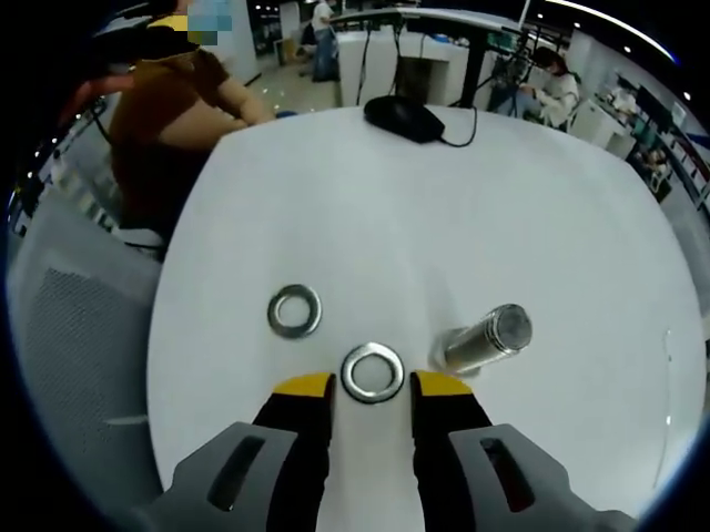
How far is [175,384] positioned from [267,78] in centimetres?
514.8

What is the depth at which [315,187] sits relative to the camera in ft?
0.658

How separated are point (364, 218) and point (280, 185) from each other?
0.094 meters

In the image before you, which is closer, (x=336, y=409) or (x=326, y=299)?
(x=336, y=409)

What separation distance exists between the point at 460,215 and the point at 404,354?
12.1 centimetres

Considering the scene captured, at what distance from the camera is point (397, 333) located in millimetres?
136

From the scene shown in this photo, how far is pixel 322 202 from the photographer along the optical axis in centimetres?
19.0

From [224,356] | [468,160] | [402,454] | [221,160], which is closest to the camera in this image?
[402,454]

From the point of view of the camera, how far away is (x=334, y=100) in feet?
6.767

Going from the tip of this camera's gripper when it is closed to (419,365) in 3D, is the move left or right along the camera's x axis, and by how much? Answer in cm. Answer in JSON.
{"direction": "right", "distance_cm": 2.8}

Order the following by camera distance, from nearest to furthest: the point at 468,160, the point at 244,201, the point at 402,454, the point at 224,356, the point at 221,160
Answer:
1. the point at 402,454
2. the point at 224,356
3. the point at 244,201
4. the point at 468,160
5. the point at 221,160

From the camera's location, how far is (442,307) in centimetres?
14.3

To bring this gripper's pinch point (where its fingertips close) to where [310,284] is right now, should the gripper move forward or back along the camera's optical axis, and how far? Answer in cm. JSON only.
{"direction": "forward", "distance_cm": 2.8}

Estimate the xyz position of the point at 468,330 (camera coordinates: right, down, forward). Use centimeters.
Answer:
(4.6, 2.7, 9.4)

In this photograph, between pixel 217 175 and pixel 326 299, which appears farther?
pixel 217 175

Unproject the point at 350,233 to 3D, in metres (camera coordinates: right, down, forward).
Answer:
(-0.010, -0.027, 0.173)

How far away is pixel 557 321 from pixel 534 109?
182.0cm

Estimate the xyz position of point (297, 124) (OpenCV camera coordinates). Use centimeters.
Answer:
(-9.1, -20.2, 27.2)

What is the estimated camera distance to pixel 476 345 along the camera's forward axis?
0.270ft

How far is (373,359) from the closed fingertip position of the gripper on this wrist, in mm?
11

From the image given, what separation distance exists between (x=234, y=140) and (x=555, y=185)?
1.450ft

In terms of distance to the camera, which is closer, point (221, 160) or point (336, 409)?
point (336, 409)

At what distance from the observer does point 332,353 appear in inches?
5.17

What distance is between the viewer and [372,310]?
5.65 inches

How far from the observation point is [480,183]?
0.201 meters

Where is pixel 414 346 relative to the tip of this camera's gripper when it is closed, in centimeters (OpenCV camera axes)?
(2.6, -1.7, 0.6)

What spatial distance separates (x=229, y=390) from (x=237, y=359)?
0.022 m
